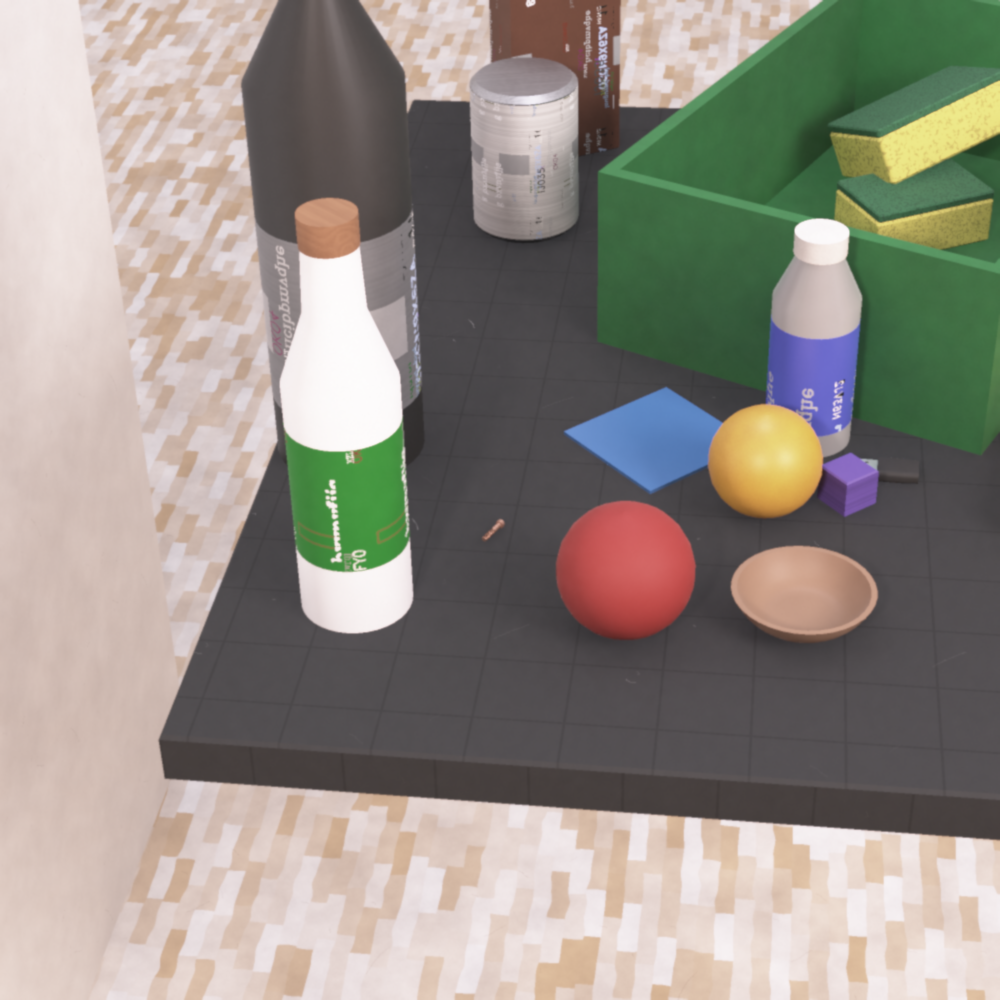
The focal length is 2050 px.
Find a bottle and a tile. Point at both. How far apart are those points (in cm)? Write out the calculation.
Bottle: pixel (344, 436), depth ≈ 101.1 cm
Tile: pixel (651, 439), depth ≈ 122.2 cm
Gap across the image ≈ 16.7 cm
Depth gap = 122.2 − 101.1 = 21.1 cm
Distance = √(gap across the image² + depth gap²) = √(16.7² + 21.1²) = 26.9 cm
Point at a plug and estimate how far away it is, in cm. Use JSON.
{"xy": [895, 469], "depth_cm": 118.1}
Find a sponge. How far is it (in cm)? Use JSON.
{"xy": [919, 124], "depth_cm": 139.7}
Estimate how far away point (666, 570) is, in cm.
103.1
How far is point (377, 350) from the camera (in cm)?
100.8
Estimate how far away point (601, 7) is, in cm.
148.5
